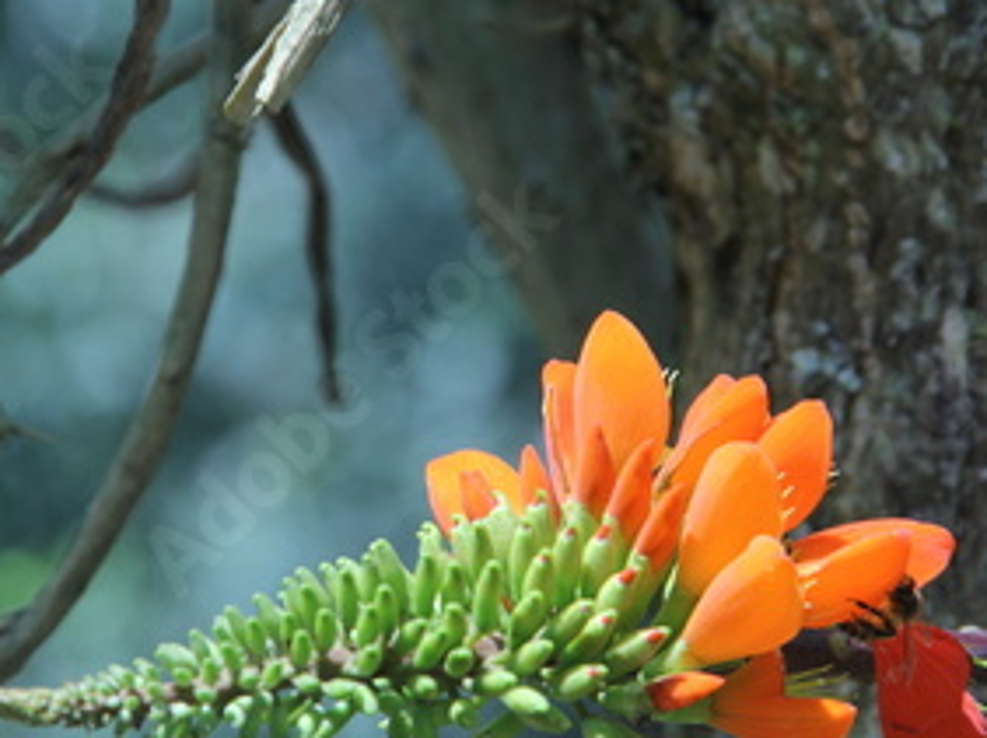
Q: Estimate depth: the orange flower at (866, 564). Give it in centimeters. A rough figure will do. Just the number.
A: 56
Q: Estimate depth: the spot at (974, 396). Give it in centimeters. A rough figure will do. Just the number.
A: 76
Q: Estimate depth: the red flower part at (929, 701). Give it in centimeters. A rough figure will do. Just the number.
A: 57
